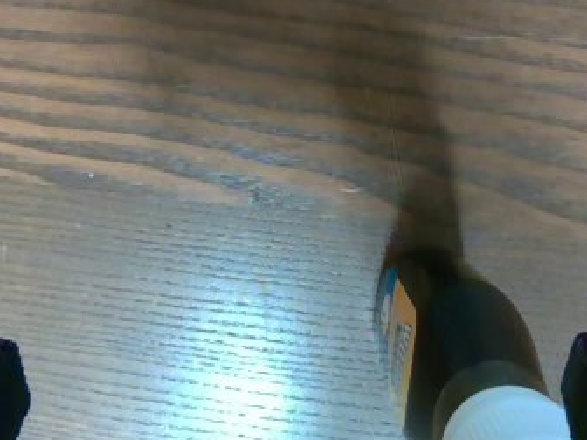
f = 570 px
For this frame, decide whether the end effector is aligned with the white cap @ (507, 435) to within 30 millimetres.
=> no
